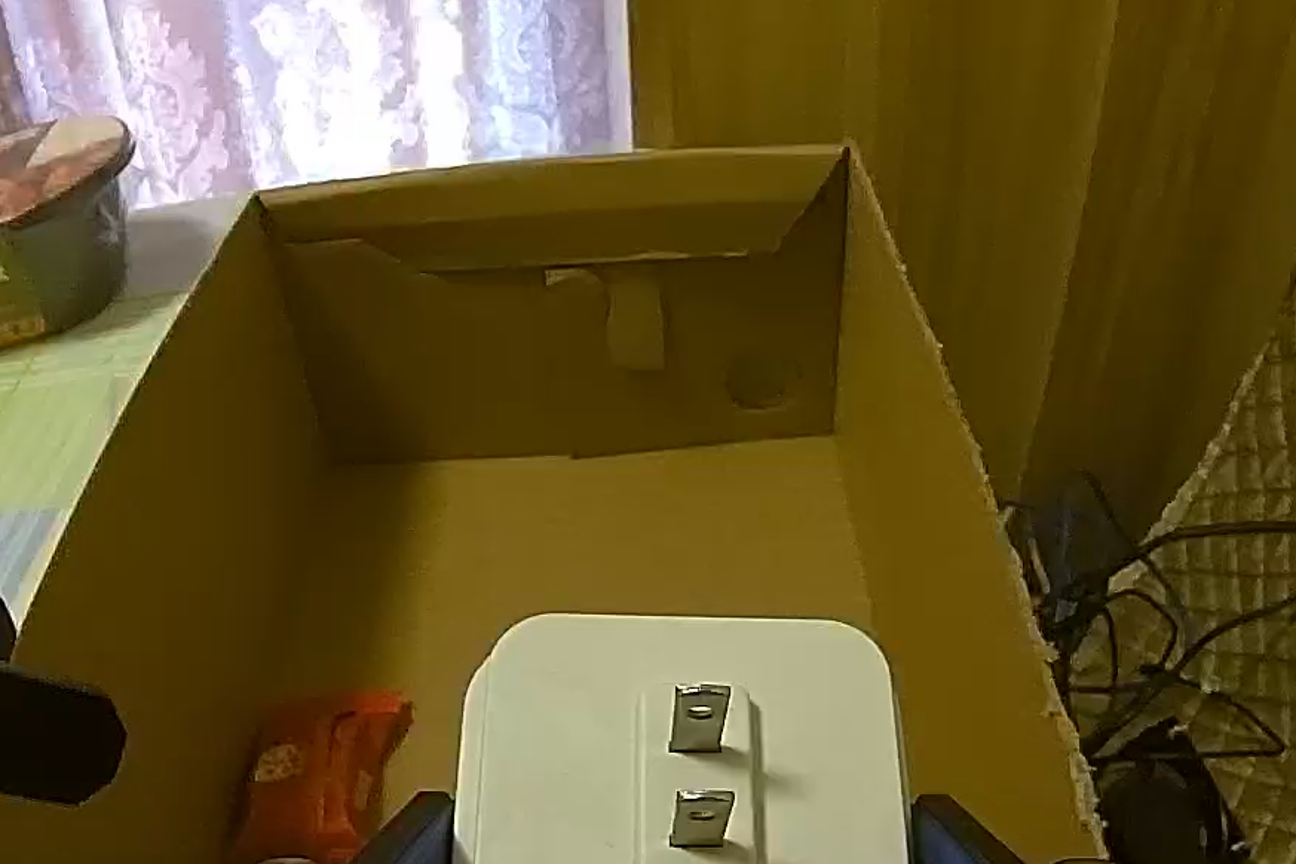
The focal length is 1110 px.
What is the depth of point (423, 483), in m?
0.431
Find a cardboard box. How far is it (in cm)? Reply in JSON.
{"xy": [428, 411], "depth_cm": 42.1}
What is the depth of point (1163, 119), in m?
0.652
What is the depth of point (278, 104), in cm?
141.5
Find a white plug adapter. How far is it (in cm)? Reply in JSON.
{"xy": [683, 799], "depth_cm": 11.8}
